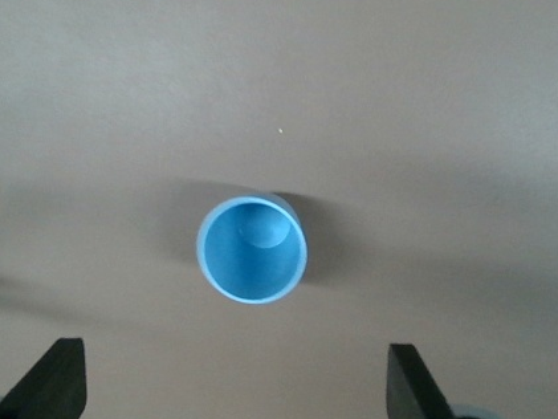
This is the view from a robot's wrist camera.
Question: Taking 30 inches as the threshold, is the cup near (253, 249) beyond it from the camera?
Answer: No

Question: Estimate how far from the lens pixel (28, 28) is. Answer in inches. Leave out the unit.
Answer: 18.2

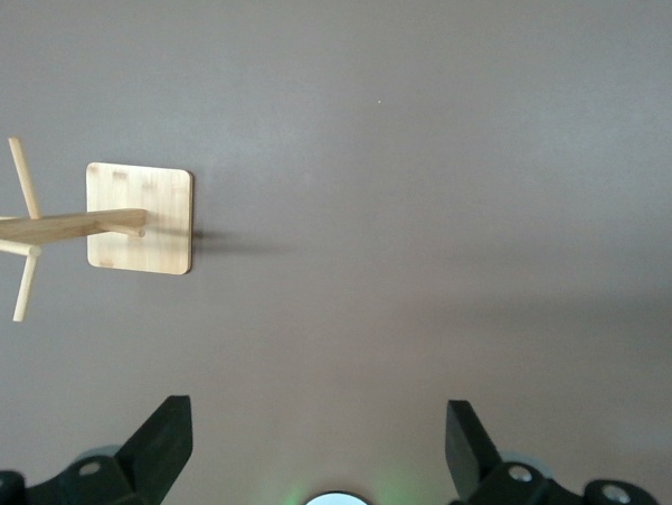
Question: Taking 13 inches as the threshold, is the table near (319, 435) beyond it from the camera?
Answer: Yes

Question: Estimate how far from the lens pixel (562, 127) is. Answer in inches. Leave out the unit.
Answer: 24.2

